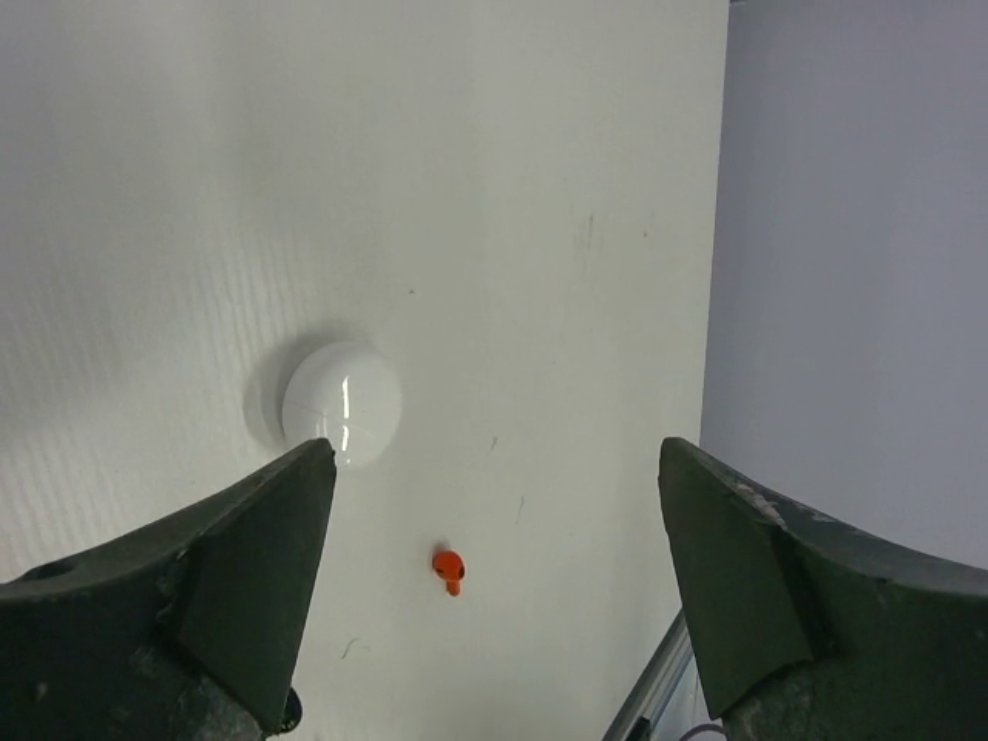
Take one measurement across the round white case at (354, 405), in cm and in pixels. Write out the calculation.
Physical size ≈ 4.5 cm
Edge pixels: (290, 380), (399, 424)
Size in the image = √((399 − 290)² + (424 − 380)²) = 118 px
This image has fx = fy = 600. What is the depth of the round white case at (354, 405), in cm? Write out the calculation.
Depth = focal length × physical size ÷ size in the image = 600 × 4.5 ÷ 118 = 22.9 cm
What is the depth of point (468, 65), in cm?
25.8
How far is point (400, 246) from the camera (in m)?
0.243
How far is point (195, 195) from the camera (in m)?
0.171
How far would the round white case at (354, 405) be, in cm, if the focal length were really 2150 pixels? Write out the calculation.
Depth = focal length × physical size ÷ size in the image = 2150 × 4.5 ÷ 118 = 82.0 cm
